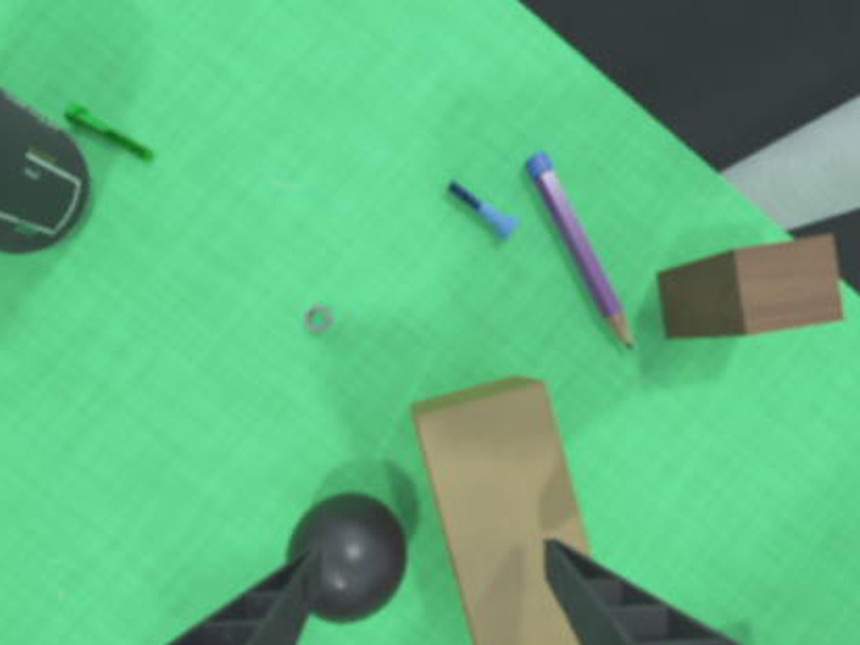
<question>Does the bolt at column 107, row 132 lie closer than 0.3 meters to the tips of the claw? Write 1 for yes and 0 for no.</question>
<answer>1</answer>
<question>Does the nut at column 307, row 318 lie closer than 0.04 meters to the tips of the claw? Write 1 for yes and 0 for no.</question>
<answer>0</answer>
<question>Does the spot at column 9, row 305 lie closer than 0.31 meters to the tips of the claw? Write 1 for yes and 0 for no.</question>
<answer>1</answer>
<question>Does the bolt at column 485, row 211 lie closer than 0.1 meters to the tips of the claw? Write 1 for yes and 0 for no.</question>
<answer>0</answer>
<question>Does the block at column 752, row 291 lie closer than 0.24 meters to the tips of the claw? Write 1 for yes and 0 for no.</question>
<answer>1</answer>
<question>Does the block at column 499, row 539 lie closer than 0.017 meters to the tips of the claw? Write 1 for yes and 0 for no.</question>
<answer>0</answer>
